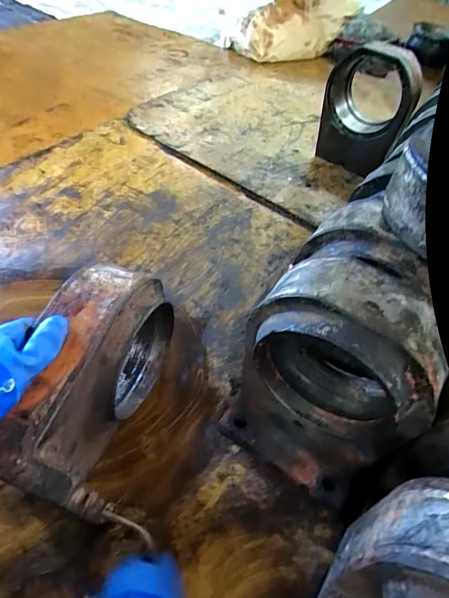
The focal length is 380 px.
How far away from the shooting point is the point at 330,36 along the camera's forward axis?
1655mm

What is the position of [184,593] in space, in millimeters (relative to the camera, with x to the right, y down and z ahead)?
(-50, 365, 475)

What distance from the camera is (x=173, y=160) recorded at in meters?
1.10

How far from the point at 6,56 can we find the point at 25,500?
1.67 meters

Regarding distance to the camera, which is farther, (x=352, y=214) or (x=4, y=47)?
(x=4, y=47)

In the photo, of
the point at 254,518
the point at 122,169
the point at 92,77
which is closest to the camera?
the point at 254,518

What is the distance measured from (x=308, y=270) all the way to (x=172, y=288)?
0.41 metres

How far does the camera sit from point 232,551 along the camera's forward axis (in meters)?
0.51

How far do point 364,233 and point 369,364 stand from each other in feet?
0.60

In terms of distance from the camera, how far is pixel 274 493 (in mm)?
554

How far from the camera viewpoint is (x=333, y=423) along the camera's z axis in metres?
0.49

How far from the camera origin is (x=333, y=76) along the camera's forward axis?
1.06 meters

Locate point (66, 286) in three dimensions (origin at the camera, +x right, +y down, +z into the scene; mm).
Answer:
(-194, -16, 471)

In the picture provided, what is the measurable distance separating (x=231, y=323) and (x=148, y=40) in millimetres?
1494

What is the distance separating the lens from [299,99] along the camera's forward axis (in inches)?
56.17

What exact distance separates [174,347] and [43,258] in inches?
14.53

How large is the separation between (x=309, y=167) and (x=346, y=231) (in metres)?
0.72

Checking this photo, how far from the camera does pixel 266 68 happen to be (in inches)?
62.30

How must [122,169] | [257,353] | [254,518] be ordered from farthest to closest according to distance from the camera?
[122,169] → [254,518] → [257,353]

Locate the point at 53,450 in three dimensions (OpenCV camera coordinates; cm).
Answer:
(-18.1, 16.1, 40.7)

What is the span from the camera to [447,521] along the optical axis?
30.5 centimetres

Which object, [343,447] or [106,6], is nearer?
[343,447]

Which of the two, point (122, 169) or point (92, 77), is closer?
point (122, 169)
